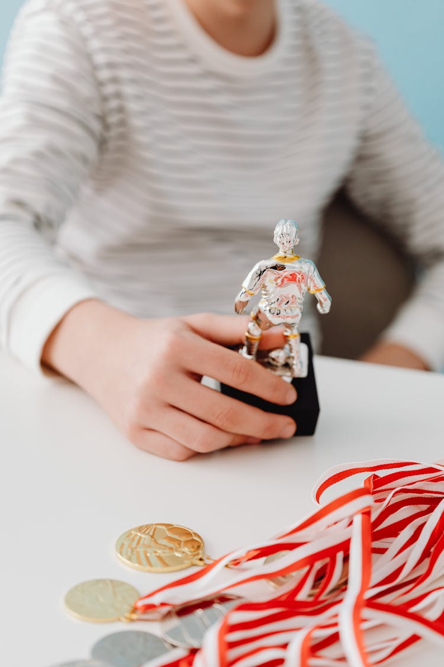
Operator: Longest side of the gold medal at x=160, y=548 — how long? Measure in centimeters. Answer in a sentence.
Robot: The estimate for the length of the gold medal at x=160, y=548 is 5.0 cm.
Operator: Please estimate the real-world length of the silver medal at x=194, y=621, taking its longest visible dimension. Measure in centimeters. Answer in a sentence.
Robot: The true length of the silver medal at x=194, y=621, not its pixel size, is 4.4 cm.
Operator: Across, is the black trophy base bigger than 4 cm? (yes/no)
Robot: yes
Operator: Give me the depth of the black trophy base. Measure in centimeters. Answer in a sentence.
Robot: The black trophy base appears at a camera distance of 74.7 cm.
